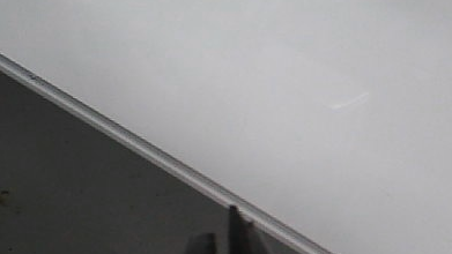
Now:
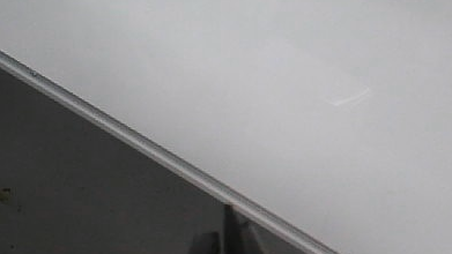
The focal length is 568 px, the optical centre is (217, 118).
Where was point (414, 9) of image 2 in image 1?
[442, 41]
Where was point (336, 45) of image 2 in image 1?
[356, 49]
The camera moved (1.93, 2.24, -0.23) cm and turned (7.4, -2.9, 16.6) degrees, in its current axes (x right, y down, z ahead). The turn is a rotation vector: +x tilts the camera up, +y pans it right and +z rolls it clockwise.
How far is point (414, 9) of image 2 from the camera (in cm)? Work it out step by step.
Same point in image 1: (442, 41)
Lens distortion: small
Without the rotation = (442, 41) rotated by (-7.4, 2.9, -16.6) degrees = (450, 48)
Disparity in y = 48 - 9 = 39 px
Pixels from centre = 48 - 118 = -70 px
Depth = (focal length * move down - pixels from centre * move ahead) / disparity = (568 * 2.24 - (-70) * (-0.23)) / 39 = (1272.32 - 16.1) / 39 = 1256.22 / 39 = 32.2 cm
